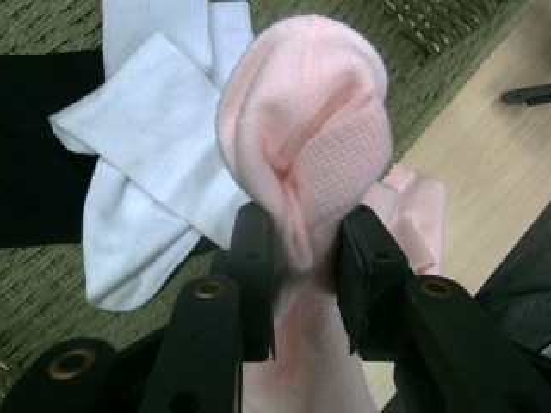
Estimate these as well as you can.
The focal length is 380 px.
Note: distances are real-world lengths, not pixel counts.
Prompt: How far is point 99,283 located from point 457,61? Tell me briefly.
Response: Around 24.3 cm.

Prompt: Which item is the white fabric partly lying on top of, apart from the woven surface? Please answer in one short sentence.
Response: The white fabric is partly lying on top of a black item.

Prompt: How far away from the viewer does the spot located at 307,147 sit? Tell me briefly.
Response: Around 8.3 cm.

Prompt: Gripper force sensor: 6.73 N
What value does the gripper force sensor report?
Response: 6.73 N

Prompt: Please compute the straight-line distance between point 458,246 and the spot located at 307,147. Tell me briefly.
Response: Straight line: 28.6 cm.

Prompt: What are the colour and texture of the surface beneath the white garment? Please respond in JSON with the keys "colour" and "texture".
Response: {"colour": "green", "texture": "woven"}

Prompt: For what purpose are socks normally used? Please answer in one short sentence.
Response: They are worn on the feet to keep them warm and comfortable.

